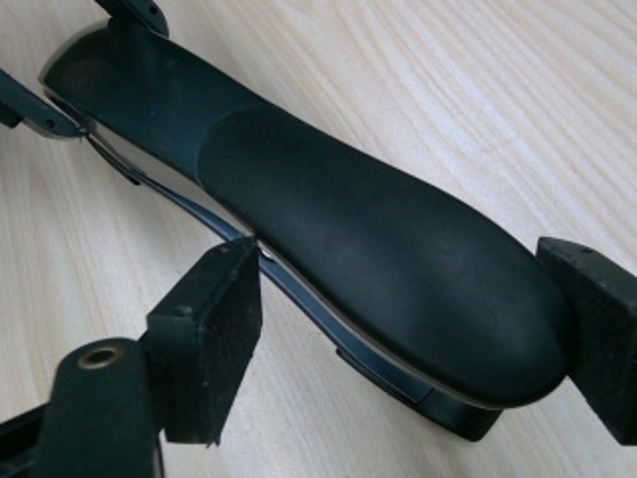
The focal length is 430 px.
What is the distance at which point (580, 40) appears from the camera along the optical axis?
203mm

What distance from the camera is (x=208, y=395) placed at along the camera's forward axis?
0.240 ft

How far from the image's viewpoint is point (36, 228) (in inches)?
8.86

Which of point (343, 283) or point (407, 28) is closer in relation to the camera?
point (343, 283)

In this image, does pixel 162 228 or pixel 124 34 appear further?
pixel 162 228

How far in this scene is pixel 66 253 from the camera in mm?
217

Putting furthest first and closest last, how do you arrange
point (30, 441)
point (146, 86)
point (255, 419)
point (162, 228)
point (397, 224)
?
point (162, 228)
point (255, 419)
point (146, 86)
point (397, 224)
point (30, 441)

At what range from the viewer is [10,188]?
0.775 ft

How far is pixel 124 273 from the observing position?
207mm

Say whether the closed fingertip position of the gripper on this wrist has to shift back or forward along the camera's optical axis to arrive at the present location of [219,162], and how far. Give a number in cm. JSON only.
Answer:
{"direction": "forward", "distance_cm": 2.3}

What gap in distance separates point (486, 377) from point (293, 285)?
10.5cm

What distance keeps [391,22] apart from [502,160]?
9.9 cm

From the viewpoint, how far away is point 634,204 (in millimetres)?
173

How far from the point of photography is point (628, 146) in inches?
7.14

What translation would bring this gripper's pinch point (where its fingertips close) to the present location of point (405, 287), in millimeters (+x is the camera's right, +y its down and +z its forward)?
(0, 2, -19)

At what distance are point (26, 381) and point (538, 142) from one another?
0.824ft

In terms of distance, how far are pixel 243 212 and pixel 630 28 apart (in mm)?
217

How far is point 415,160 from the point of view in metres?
0.199

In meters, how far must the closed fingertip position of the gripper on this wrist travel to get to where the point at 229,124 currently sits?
0.068

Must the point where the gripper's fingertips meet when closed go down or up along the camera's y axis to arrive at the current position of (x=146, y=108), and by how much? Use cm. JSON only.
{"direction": "up", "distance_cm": 5.2}

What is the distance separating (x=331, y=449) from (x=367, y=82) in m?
0.170

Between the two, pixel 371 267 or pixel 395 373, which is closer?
pixel 371 267

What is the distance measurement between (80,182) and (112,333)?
83mm

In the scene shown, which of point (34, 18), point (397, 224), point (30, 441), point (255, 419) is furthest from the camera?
point (34, 18)

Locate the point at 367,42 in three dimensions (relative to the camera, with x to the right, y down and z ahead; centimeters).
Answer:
(2.6, -10.4, 22.6)

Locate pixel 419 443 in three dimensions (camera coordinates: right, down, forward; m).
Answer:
(0.038, 0.077, 0.160)

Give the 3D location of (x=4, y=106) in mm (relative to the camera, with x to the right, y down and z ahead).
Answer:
(-107, -46, 158)
